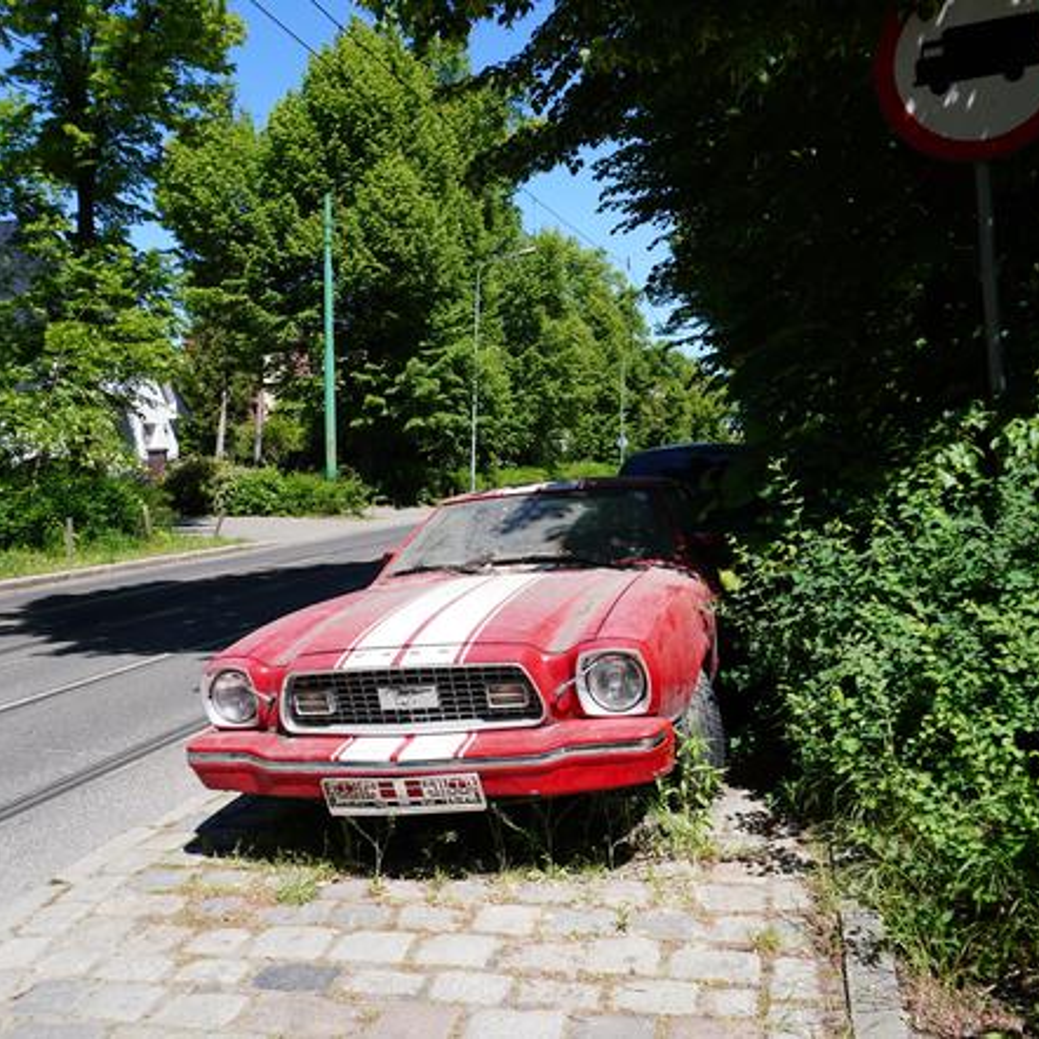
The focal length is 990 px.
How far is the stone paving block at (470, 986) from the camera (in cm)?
290.2
